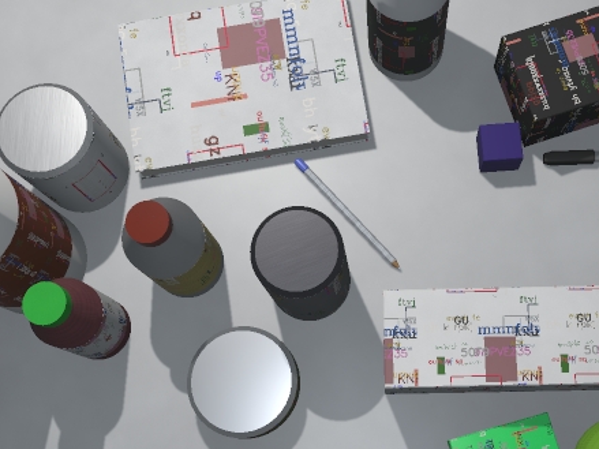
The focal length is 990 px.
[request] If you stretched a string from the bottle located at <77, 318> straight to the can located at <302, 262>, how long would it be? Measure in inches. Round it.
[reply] 6 in
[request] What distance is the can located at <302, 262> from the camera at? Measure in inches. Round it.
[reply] 27 in
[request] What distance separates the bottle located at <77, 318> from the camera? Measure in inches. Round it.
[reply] 28 in
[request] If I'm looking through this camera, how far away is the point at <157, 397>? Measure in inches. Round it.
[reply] 31 in
